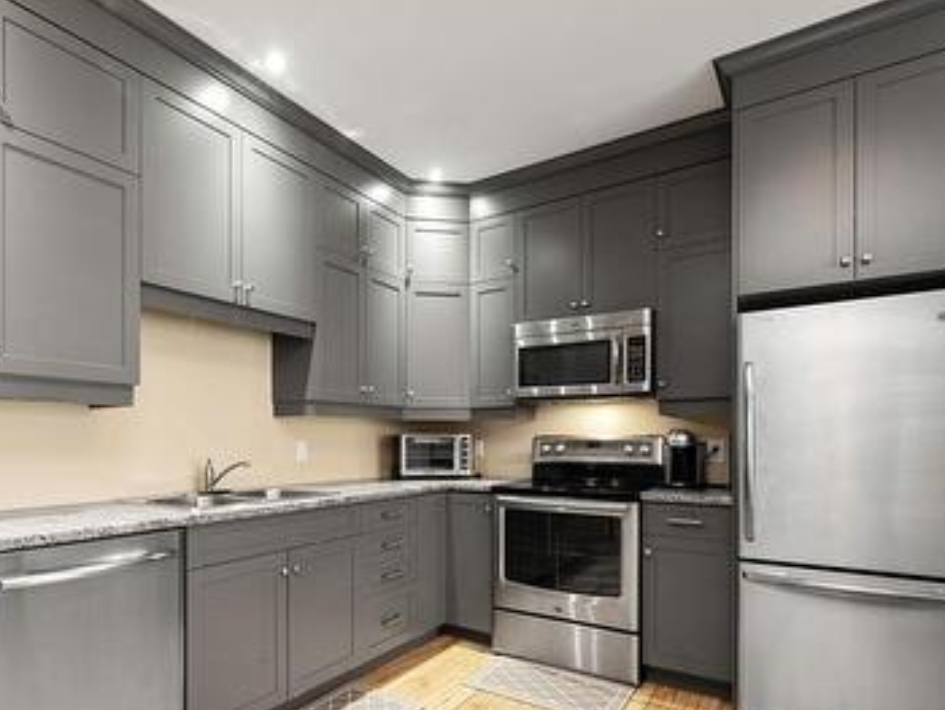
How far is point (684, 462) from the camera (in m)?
3.146
